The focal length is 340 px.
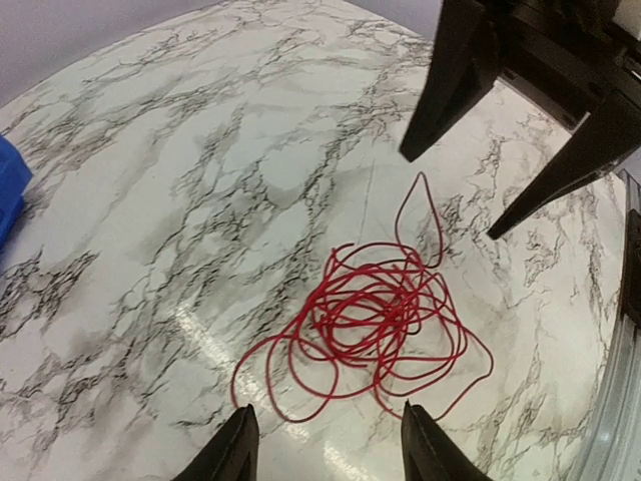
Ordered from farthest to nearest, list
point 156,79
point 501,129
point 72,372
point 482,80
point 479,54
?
1. point 501,129
2. point 156,79
3. point 72,372
4. point 482,80
5. point 479,54

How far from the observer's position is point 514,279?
255mm

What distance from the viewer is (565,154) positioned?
0.320ft

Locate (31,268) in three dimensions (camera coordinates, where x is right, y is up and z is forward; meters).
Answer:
(-0.228, -0.016, 0.192)

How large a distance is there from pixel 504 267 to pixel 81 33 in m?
0.595

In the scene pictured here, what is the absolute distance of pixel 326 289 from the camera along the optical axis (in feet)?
0.735

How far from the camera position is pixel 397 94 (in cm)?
35.9

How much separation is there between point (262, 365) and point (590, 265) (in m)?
0.332

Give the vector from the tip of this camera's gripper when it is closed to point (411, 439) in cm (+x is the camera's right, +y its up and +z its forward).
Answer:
(2.2, 0.1, -1.2)

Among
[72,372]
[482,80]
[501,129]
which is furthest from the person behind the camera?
[501,129]

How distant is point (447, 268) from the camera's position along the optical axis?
0.250 meters

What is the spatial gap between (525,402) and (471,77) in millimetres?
220

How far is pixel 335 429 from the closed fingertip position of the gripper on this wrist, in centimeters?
10.3

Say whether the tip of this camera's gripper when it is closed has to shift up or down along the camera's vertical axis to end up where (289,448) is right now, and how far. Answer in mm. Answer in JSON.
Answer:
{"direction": "down", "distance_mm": 63}

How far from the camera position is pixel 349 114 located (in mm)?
324

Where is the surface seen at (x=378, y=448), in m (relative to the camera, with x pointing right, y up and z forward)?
(0.031, -0.121, 0.178)

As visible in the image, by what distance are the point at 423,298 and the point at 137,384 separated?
19.9cm

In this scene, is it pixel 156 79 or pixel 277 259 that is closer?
pixel 277 259

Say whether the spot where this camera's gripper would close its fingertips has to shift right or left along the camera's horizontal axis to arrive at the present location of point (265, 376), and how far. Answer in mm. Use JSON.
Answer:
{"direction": "left", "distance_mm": 37}

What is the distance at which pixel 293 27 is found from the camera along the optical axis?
41.7 cm

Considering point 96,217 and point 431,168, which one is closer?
point 96,217

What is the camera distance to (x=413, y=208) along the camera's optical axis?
27.3 centimetres

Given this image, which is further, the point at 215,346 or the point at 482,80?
the point at 215,346

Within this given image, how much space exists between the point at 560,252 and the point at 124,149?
1.396 feet

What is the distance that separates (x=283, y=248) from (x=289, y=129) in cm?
12.6

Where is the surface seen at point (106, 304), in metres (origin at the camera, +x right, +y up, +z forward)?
(-0.148, -0.038, 0.193)

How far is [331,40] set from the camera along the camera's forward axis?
40.9 cm
